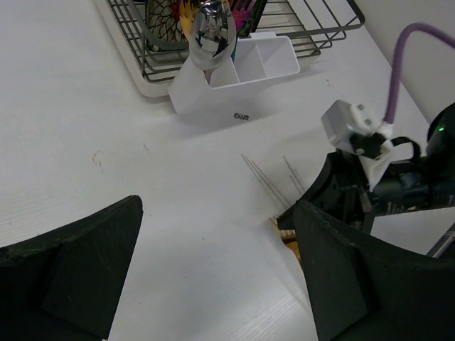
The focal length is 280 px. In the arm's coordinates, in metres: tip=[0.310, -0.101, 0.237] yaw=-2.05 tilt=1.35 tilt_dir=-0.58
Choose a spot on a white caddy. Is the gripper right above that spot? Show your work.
White caddy: pixel (250, 63)
Spot straight below the gripper: (148, 259)
Offset right in the picture ~ 0.078 m
Offset up in the picture ~ 0.229 m
Picture right, in the arm's axes = (cos(yaw), sin(yaw)) = (cos(-2.05), sin(-2.05)) = (-0.461, -0.887)
Picture up, in the arm's axes = (-sin(yaw), cos(yaw)) = (0.887, -0.461)
Move = offset right * picture right + offset up * picture up = 0.078 * (-0.461, -0.887) + 0.229 * (0.887, -0.461) = (0.167, -0.175) m
Target = tip + move = (0.310, -0.101) + (0.167, -0.175) = (0.477, -0.276) m
Length of the move = sqrt(0.167**2 + (-0.175)**2) = 0.242 m
Lined up (within 0.02 m)? 0.242 >= 0.02, so no
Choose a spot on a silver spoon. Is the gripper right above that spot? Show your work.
Silver spoon: pixel (211, 34)
Spot straight below the gripper: (148, 259)
Offset right in the picture ~ -0.003 m
Offset up in the picture ~ 0.145 m
Picture right, in the arm's axes = (cos(yaw), sin(yaw)) = (cos(-2.05), sin(-2.05)) = (-0.461, -0.887)
Picture up, in the arm's axes = (-sin(yaw), cos(yaw)) = (0.887, -0.461)
Move = offset right * picture right + offset up * picture up = -0.003 * (-0.461, -0.887) + 0.145 * (0.887, -0.461) = (0.130, -0.064) m
Target = tip + move = (0.310, -0.101) + (0.130, -0.064) = (0.440, -0.165) m
Length of the move = sqrt(0.130**2 + (-0.064)**2) = 0.145 m
Lined up (within 0.02 m)? 0.145 >= 0.02, so no
